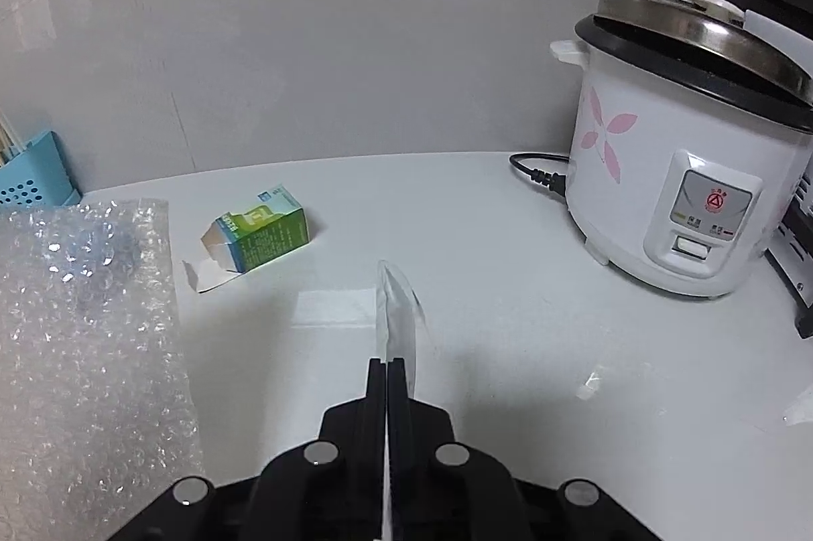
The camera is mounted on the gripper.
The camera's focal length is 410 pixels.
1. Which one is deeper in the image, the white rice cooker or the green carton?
green carton
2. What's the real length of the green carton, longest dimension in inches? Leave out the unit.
3.7
